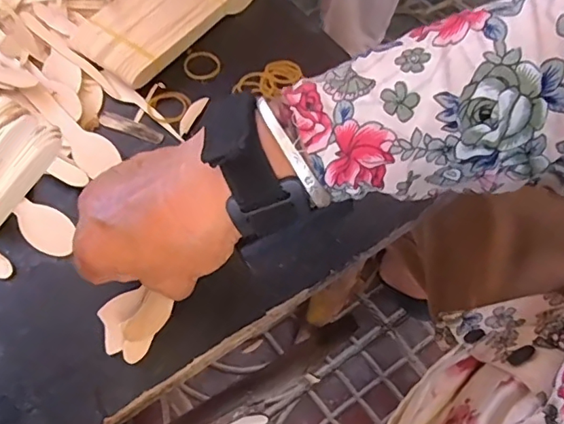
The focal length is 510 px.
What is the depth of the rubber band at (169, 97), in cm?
40.1
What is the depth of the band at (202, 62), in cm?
42.7
